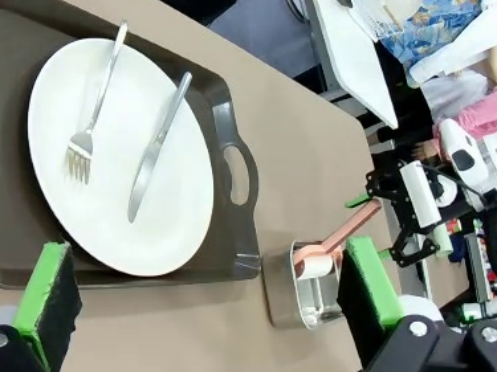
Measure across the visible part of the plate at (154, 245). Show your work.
Physical size ≈ 25.2 cm
Edge pixels: (65, 47), (175, 268)
Apparent size = √((175 − 65)² + (268 − 47)²) = 247 px
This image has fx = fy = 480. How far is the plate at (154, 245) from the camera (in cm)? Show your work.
Depth = focal length × physical size / apparent size = 480 × 25.2 / 247 = 49.0 cm
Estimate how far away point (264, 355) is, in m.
0.577
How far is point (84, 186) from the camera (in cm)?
43.9
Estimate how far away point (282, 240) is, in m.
0.716
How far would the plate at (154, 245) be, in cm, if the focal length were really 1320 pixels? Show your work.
Depth = focal length × physical size / apparent size = 1320 × 25.2 / 247 = 134.7 cm
